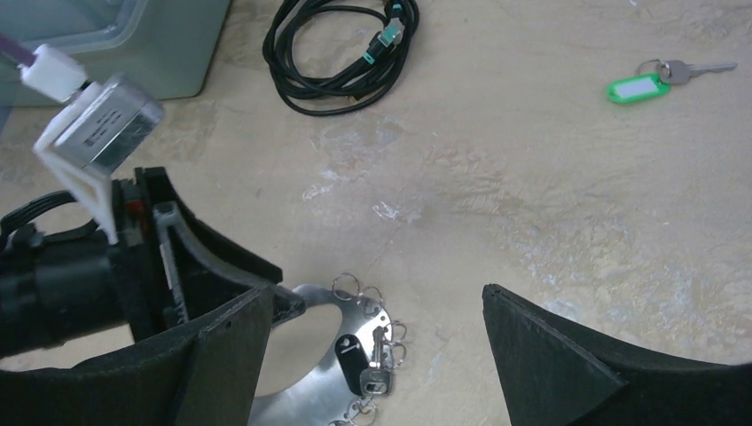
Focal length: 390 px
If a scanner moves across this frame right to left, which of the green-tagged key at column 640, row 88 or the silver key at column 377, row 374 gets scanned earlier?
the green-tagged key

If a crop box centered on the green-tagged key at column 640, row 88 were slid until it was centered on the silver key at column 377, row 374, would it slide left or right?
left

